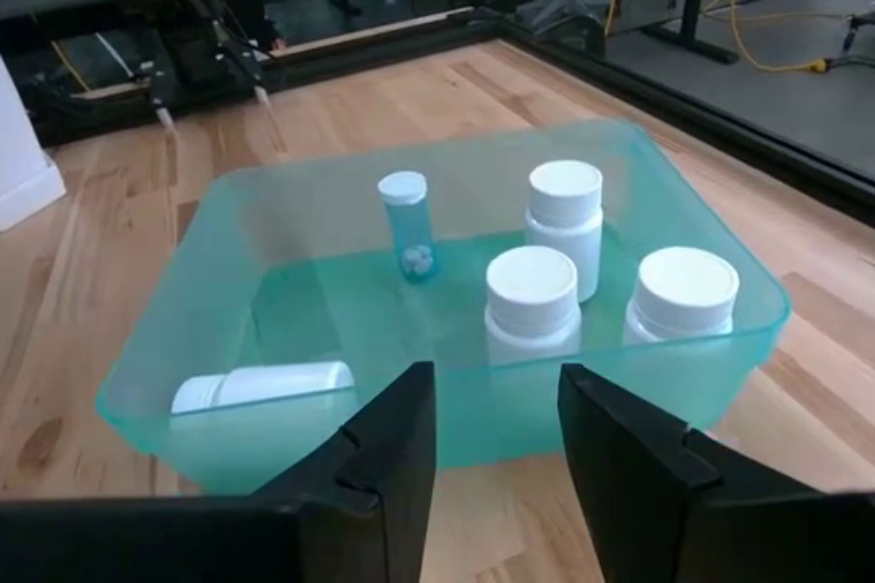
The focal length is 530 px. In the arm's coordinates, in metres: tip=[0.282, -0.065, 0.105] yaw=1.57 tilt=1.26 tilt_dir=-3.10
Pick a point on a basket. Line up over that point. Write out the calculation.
Basket: at (705, 350)
Going straight down, the gripper lands: below the picture
Gap right in the picture ≈ 0.067 m
Gap up in the picture ≈ 0.053 m
Picture right, in the arm's axes = (cos(yaw), sin(yaw)) = (cos(1.57), sin(1.57)) = (0.001, 1.000)
Picture up, in the arm's axes = (-sin(yaw), cos(yaw)) = (-1.000, 0.001)
Move = gap right × picture right + gap up × picture up = 0.067 × (0.001, 1.000) + 0.053 × (-1.000, 0.001) = (-0.053, 0.067) m
Target = tip + move = (0.282, -0.065) + (-0.053, 0.067) = (0.229, 0.002) m
Distance to move = √((-0.053)² + 0.067²) = 0.085 m
Already lined up (within 0.02 m)? 0.085 ≥ 0.02, so no
